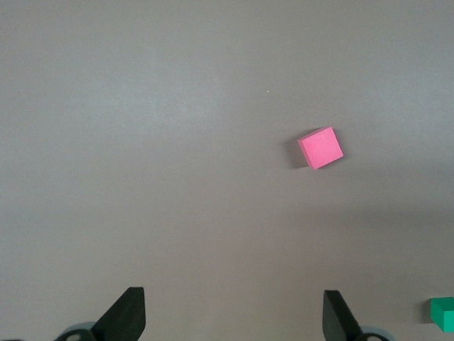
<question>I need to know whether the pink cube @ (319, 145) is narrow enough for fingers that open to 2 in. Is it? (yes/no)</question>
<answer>No</answer>
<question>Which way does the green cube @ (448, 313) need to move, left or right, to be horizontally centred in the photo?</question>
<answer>Left</answer>
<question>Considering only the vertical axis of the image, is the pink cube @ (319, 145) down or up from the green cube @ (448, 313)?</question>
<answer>Up</answer>
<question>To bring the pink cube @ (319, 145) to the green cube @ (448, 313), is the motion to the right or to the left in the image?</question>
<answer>Right</answer>
